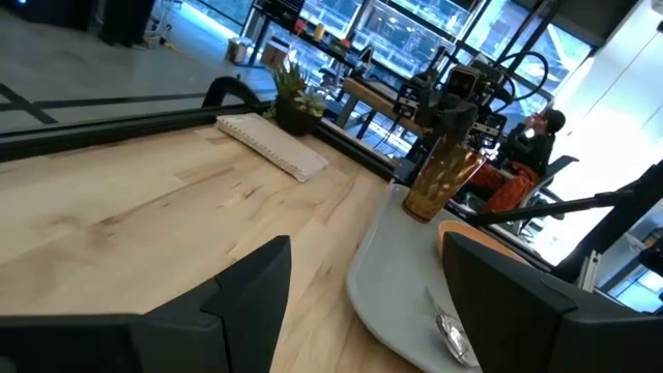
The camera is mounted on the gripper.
Find the true width of the amber cup.
[A] 7.7 centimeters
[B] 27.1 centimeters
[C] 50.9 centimeters
[D] 14.4 centimeters
=> A
How long is the amber cup, as best you can tell?
[A] 16.1 centimeters
[B] 42.8 centimeters
[C] 26.2 centimeters
=> A
